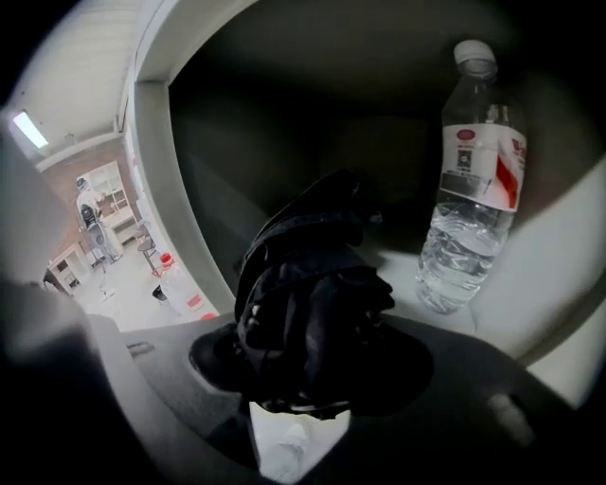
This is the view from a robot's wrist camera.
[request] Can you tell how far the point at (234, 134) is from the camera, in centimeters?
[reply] About 13.9 cm from the camera.
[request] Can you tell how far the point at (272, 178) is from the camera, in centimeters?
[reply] About 21.8 cm from the camera.
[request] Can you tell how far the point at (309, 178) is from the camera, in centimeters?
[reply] About 33.9 cm from the camera.
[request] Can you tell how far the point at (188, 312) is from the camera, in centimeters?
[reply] About 71.7 cm from the camera.
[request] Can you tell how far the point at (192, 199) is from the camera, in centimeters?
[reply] About 11.5 cm from the camera.
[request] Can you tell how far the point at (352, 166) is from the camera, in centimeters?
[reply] About 35.8 cm from the camera.
